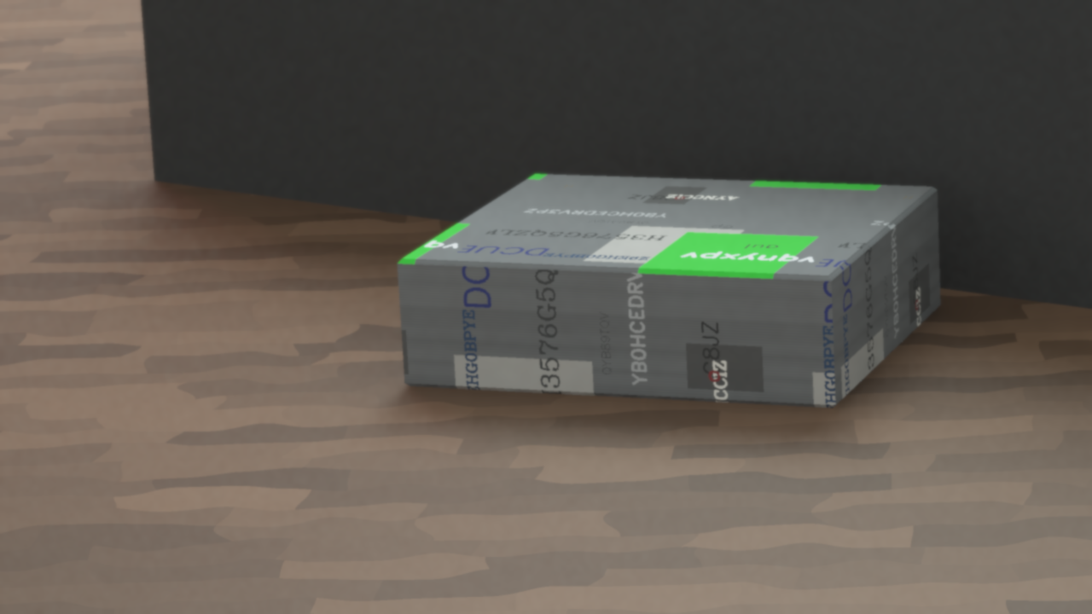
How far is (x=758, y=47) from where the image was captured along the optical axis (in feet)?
2.810

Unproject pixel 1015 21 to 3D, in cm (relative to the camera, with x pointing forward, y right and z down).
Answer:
(81.5, 9.2, -5.6)

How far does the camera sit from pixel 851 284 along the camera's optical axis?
76.6 cm

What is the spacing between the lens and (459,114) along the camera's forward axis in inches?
35.89

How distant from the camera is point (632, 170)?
88.5 cm

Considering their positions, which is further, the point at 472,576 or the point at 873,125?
the point at 873,125

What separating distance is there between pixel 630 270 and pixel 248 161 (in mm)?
207

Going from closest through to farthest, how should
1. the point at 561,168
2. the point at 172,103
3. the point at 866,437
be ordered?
the point at 866,437
the point at 561,168
the point at 172,103

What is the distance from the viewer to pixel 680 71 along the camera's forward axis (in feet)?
2.856

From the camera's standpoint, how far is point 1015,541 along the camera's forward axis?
0.680 m

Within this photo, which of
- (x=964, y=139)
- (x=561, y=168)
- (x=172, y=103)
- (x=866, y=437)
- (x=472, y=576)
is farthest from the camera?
(x=172, y=103)

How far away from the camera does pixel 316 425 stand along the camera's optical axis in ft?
2.516

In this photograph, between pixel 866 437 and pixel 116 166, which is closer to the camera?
pixel 866 437

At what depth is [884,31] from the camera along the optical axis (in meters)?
0.836

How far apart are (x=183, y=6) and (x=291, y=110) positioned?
38 millimetres

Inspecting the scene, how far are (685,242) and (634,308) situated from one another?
22 mm

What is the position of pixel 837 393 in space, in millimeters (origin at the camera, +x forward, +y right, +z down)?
(760, 53, 16)

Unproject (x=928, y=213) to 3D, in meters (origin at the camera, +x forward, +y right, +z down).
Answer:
(0.814, 0.075, -0.018)

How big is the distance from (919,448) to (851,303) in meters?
0.043

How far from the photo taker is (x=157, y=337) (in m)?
0.835

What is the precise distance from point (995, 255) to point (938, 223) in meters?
0.014

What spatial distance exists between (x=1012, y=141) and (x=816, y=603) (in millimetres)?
192

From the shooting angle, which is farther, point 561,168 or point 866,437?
point 561,168
